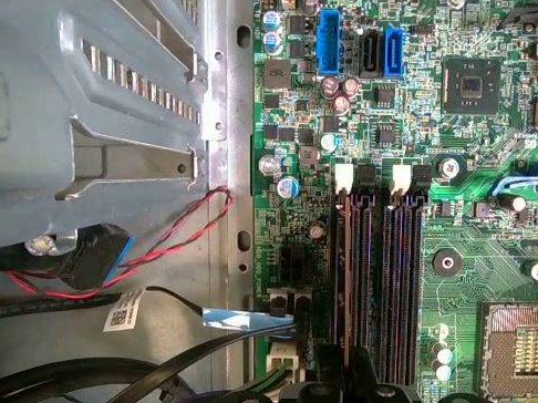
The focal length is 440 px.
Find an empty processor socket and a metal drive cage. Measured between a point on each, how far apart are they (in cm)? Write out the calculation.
Empty processor socket: at (525, 348), depth ≈ 18.6 cm
Metal drive cage: at (91, 99), depth ≈ 7.9 cm
Offset in the image plane ≈ 15.1 cm
Depth offset = 18.6 - 7.9 = 10.7 cm
Straight-line distance = √(offset in the image plane² + depth offset²) = √(15.1² + 10.7²) = 18.5 cm
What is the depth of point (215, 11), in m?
0.177
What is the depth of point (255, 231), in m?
0.178
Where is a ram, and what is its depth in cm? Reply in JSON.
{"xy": [344, 275], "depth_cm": 16.9}
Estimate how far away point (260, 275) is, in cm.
18.0
